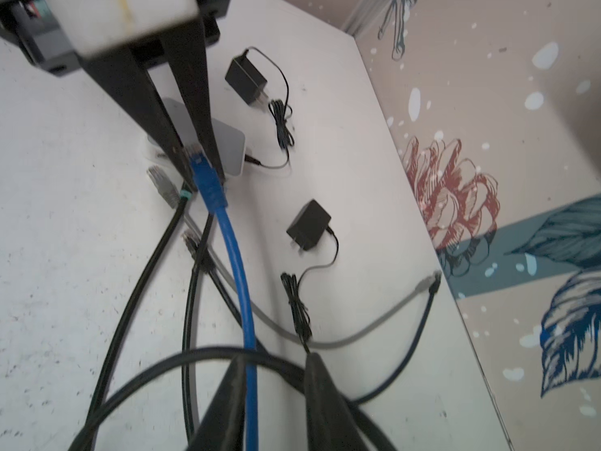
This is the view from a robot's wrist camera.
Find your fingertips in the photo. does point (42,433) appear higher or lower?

Lower

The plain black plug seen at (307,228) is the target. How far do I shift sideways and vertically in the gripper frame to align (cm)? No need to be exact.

Right 4 centimeters, down 8 centimeters

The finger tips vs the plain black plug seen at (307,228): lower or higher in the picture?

Lower

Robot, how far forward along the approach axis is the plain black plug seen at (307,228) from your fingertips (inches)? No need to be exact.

9 inches

